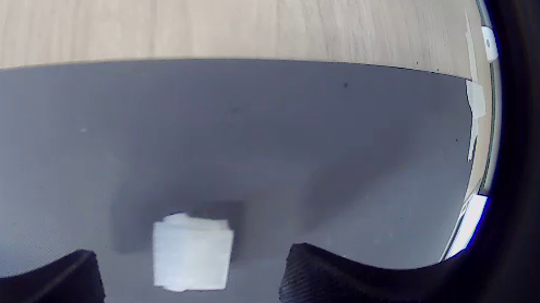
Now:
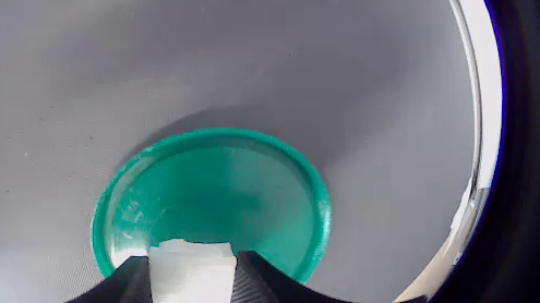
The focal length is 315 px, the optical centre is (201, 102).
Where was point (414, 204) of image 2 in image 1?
out of view
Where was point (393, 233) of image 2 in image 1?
out of view
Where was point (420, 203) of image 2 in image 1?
out of view
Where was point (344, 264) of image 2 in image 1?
out of view
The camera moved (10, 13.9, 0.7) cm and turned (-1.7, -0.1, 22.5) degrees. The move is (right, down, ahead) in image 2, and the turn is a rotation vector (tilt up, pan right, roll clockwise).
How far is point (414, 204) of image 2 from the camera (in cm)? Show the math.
In image 1: out of view, so can't triangulate
Depth ≈ 10.8 cm
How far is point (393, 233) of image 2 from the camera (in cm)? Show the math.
In image 1: out of view, so can't triangulate
Depth ≈ 10.7 cm
